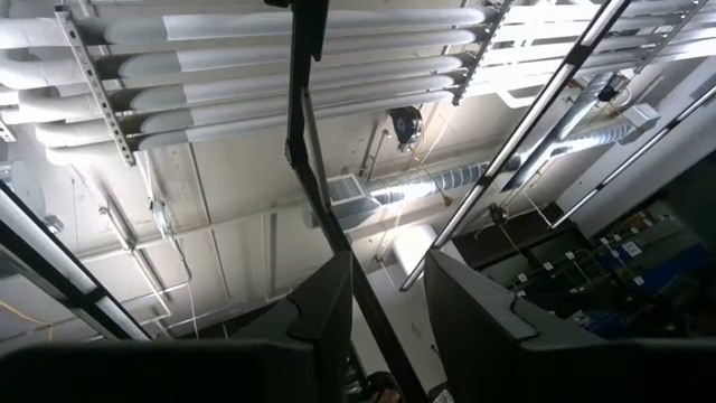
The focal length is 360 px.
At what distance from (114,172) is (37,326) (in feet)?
6.72

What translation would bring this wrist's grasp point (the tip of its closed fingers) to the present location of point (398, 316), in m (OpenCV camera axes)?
(0.546, 1.585, 5.130)

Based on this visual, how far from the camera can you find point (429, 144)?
3.62m

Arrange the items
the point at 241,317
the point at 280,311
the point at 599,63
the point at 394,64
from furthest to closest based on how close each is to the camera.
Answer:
the point at 241,317 > the point at 599,63 > the point at 394,64 > the point at 280,311

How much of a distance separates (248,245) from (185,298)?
3.633 ft

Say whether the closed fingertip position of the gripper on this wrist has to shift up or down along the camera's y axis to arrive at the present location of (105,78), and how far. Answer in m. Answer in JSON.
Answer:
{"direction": "up", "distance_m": 0.549}

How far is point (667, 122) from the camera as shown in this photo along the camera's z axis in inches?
178.59

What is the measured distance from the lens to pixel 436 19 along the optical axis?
2044 millimetres

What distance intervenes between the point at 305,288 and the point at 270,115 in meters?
2.06

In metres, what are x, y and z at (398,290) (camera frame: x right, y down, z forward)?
(0.578, 1.281, 5.457)

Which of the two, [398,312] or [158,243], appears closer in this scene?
[158,243]

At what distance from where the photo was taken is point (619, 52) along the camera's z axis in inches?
118.23

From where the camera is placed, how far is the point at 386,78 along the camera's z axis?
7.401ft

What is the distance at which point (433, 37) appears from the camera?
2.12 meters

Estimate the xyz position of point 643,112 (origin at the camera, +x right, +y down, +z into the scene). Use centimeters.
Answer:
(348.8, -114.2, 440.5)

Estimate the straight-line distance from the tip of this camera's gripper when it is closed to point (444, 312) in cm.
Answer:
2.5

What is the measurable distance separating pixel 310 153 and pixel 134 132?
4.339ft

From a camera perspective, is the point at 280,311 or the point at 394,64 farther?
the point at 394,64

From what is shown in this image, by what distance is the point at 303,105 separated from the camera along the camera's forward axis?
0.87 metres

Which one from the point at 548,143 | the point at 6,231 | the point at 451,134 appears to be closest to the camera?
the point at 6,231

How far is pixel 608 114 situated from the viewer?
4.38 meters

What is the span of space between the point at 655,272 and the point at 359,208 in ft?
17.03

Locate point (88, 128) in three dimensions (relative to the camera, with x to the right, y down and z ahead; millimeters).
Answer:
(-1250, -355, 1649)

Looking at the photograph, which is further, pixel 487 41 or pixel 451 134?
pixel 451 134

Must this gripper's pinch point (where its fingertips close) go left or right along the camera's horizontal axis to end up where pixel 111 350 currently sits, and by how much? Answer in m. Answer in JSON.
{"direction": "left", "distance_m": 0.034}

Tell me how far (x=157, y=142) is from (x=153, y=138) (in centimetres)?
2.8

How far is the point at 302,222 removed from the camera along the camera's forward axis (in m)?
3.85
